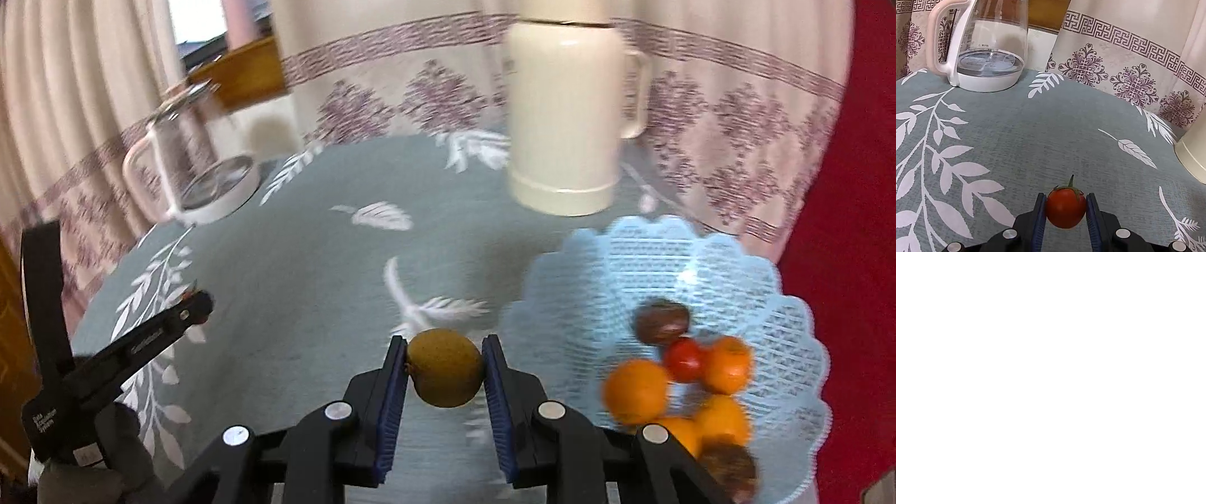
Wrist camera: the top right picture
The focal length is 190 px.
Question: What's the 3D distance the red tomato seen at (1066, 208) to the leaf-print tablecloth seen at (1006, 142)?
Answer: 0.133 m.

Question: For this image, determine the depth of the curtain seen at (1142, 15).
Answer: 0.377 m.

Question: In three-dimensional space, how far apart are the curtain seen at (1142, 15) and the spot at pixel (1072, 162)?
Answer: 0.425 m.

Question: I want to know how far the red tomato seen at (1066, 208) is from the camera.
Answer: 0.104 m.

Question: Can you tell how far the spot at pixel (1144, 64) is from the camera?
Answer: 0.440 m.

